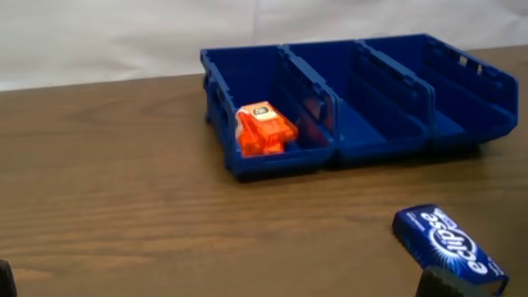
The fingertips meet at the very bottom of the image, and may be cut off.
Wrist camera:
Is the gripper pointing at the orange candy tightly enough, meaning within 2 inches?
no
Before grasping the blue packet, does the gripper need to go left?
no
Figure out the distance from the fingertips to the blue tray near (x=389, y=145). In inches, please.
14 inches
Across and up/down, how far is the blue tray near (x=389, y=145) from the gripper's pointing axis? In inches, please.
6 inches to the right / 5 inches down
